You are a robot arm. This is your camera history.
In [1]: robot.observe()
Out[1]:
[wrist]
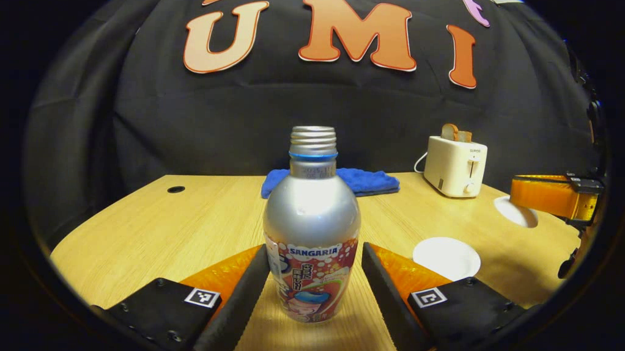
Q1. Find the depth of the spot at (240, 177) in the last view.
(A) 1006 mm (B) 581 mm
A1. (B) 581 mm

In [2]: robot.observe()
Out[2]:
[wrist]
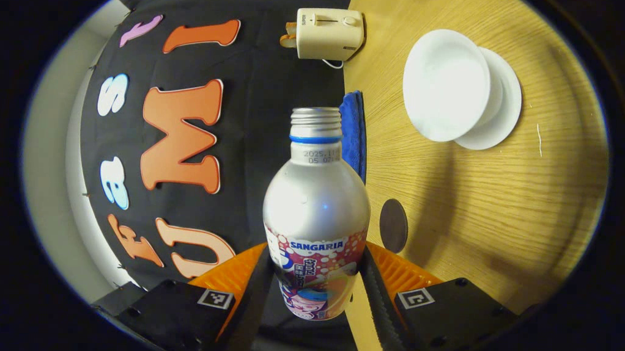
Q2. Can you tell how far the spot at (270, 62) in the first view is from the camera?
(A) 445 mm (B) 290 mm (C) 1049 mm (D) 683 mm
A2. (A) 445 mm

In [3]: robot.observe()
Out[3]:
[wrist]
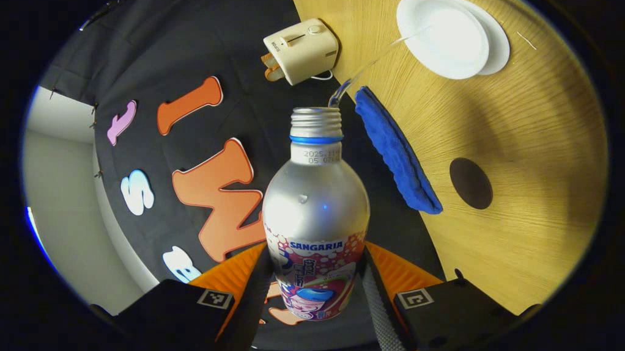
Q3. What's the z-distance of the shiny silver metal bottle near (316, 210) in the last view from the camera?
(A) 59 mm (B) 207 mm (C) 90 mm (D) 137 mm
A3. (C) 90 mm

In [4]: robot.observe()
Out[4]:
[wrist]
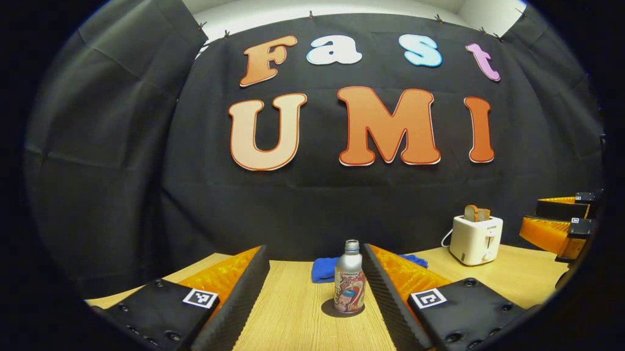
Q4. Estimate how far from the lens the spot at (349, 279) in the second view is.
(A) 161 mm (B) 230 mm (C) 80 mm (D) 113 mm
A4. (D) 113 mm

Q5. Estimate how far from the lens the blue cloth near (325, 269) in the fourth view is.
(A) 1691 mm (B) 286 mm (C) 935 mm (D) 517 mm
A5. (D) 517 mm

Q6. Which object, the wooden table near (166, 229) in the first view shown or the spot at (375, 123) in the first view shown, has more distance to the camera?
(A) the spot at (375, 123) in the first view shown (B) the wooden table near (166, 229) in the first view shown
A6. (A) the spot at (375, 123) in the first view shown

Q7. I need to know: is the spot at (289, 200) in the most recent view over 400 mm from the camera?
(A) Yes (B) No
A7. (A) Yes

